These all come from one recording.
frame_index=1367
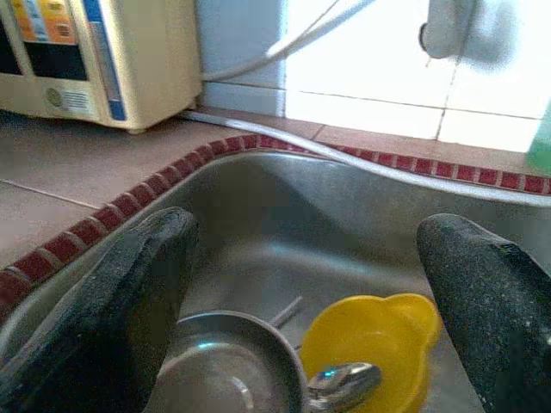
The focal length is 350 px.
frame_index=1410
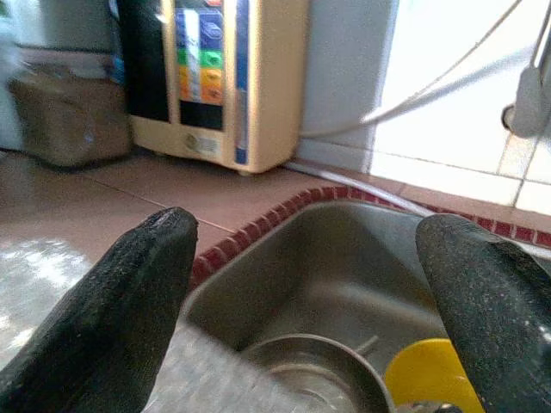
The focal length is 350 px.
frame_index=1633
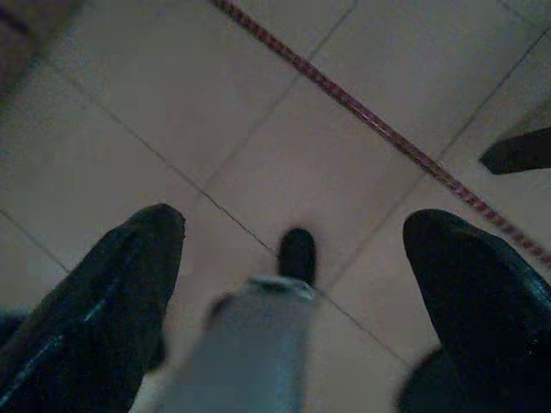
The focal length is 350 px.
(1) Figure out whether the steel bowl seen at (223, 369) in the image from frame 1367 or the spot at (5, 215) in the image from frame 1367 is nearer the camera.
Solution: The spot at (5, 215) in the image from frame 1367.
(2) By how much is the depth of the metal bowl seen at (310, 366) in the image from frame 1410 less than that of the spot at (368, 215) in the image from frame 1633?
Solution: 11 inches.
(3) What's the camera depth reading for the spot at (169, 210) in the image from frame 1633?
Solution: Around 4 inches.
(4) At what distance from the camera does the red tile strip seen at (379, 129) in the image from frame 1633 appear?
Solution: Around 25 inches.
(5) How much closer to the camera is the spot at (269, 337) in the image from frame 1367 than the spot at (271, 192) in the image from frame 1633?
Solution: 14 inches.
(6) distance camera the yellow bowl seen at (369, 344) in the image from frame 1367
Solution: Around 11 inches.
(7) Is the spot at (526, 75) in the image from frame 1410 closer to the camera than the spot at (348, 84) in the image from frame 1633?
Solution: Yep.
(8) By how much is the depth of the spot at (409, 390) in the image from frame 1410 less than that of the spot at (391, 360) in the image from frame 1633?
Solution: 12 inches.
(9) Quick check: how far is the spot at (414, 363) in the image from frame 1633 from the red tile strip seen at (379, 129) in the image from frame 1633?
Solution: Around 17 inches.
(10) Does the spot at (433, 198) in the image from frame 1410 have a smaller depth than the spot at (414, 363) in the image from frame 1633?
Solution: Yep.
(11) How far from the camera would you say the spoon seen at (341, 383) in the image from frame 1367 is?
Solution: Around 10 inches.
